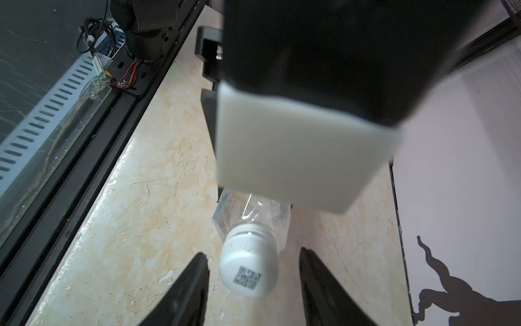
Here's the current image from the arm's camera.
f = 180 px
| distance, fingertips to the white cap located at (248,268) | 6 mm |
